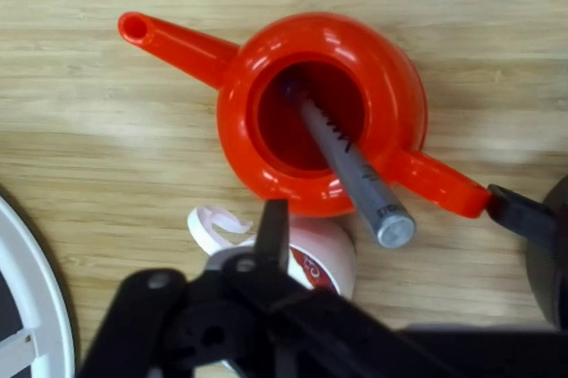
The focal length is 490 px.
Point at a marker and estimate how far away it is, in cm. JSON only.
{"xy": [376, 203], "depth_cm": 16.6}
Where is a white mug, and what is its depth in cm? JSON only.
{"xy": [323, 256], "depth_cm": 23.3}
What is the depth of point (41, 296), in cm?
33.3
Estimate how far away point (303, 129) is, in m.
0.24
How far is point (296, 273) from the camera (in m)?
0.25
